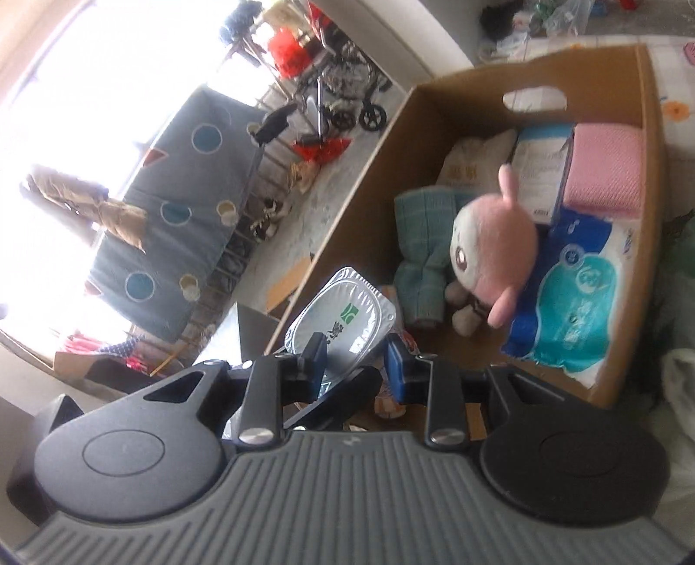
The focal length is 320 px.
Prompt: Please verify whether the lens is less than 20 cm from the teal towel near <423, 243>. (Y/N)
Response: N.

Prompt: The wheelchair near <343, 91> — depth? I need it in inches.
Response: 63.2 in.

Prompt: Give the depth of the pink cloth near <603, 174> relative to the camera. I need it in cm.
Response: 22.5 cm.

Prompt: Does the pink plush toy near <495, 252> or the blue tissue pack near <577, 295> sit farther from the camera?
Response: The pink plush toy.

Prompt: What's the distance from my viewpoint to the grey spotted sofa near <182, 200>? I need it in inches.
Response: 79.4 in.

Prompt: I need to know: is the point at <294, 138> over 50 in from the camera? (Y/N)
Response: Y.

